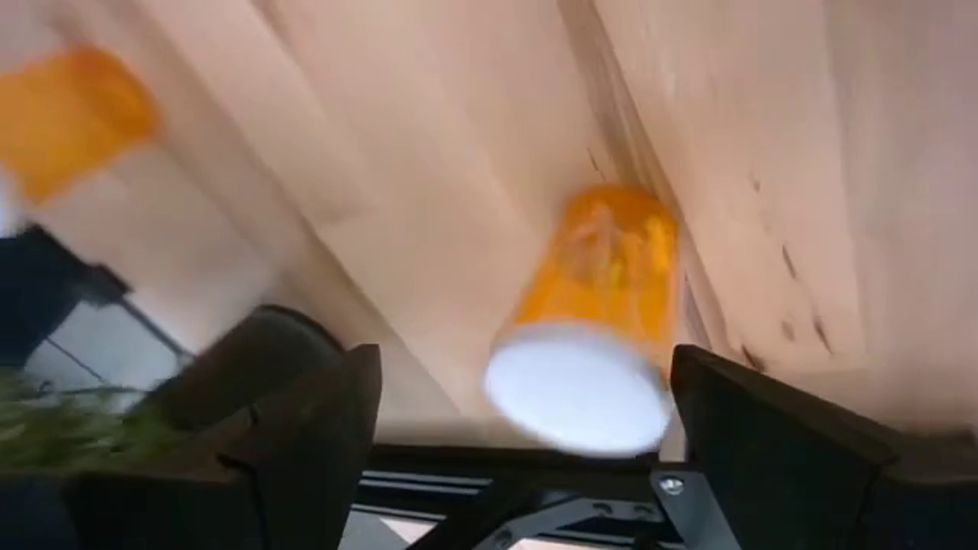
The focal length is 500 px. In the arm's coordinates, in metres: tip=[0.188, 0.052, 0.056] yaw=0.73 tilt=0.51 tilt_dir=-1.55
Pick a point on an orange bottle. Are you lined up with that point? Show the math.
Orange bottle: pixel (587, 313)
Spot straight below the gripper: (533, 361)
Gap right in the image: about 0.009 m
Gap up in the image: about 0.010 m
Image right, in the arm's axes = (cos(yaw), sin(yaw)) = (cos(0.73), sin(0.73)) = (0.745, 0.667)
Image up, in the arm's axes = (-sin(yaw), cos(yaw)) = (-0.667, 0.745)
Move = gap right * image right + gap up * image up = 0.009 * (0.745, 0.667) + 0.010 * (-0.667, 0.745) = (0.000, 0.013) m
New position = tip + move = (0.188, 0.052) + (0.000, 0.013) = (0.188, 0.065) m
Distance to move = sqrt(0.000^2 + 0.013^2) = 0.013 m
Lined up (within 0.02 m)? 0.013 < 0.02, so yes
